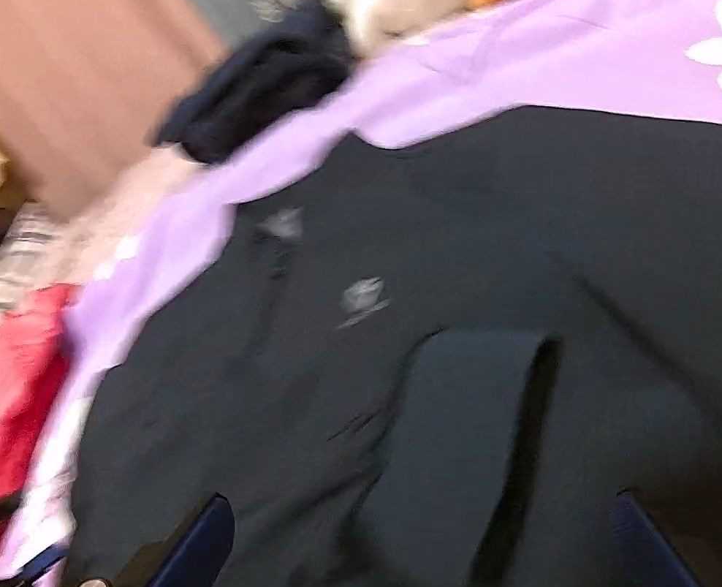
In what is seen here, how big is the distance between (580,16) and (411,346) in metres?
0.405

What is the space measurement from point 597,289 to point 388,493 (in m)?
0.111

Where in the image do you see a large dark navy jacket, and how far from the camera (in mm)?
(578, 240), 173 mm

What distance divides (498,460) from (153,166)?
125.6 centimetres

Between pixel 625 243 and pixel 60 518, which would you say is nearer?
pixel 625 243

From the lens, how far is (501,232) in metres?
0.212

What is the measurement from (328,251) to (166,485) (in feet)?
0.656

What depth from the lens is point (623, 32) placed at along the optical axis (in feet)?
1.093

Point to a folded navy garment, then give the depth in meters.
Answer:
[263,85], 0.490 meters

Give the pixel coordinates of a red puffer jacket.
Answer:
(16, 392)

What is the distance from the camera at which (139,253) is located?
629 mm

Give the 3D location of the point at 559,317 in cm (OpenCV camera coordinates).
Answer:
(7.7, 0.8, 16.5)

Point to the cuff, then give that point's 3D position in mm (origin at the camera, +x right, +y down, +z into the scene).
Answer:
(483,444), at (41, 50, 142)

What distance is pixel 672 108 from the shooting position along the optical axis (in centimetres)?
23.6

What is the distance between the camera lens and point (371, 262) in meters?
0.280

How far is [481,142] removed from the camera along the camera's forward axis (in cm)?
28.2

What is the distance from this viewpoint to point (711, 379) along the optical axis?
10.6cm

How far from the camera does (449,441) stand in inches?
5.94

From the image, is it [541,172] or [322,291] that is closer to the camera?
[541,172]

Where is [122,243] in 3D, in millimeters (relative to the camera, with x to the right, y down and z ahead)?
(-398, -95, 674)

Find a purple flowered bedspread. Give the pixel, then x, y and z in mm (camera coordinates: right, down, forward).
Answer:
[615,20], at (239, -293, 344)

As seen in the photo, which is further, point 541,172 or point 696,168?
point 541,172
